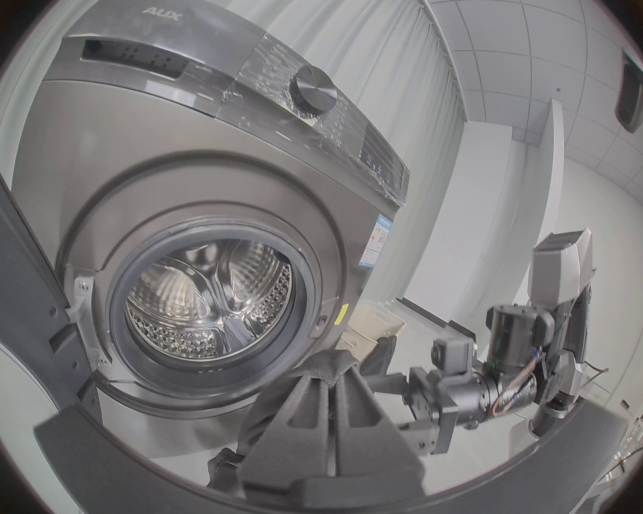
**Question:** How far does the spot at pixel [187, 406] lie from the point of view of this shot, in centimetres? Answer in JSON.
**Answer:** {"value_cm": 23.6}

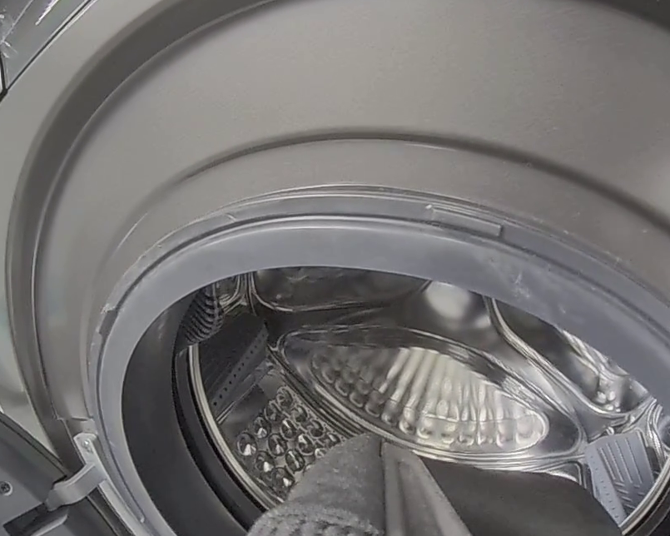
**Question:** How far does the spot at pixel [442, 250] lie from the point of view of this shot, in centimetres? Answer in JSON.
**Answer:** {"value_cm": 11.8}

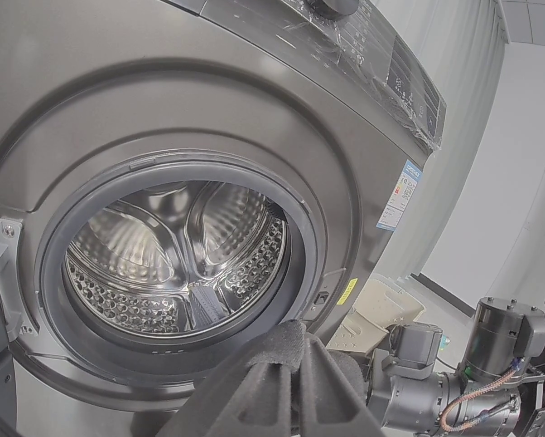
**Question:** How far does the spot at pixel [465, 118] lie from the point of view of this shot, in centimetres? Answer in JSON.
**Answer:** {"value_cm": 140.8}

